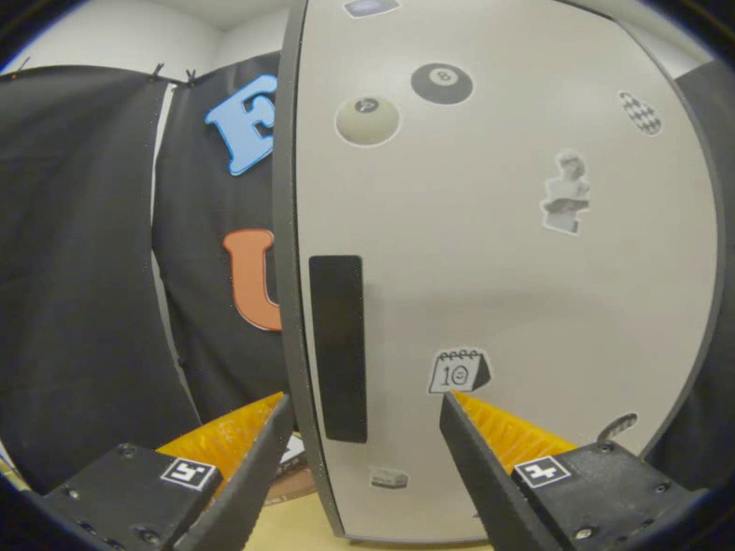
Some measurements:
Depth to point column 213, row 413, please.
33.6 inches.
Find the distance between point column 197, row 176 and the camera.
30.3 inches.
how far point column 177, row 138 from point column 224, row 190
13.3 inches.
the camera and point column 177, row 138 less than 22 inches apart?
No.
Find the depth of point column 191, row 85.
28.9 inches.
What's the distance to point column 254, row 256 from the camera position?
30.2 inches.
Taking 50 inches as the threshold, is point column 238, row 171 beyond it from the camera?
No.
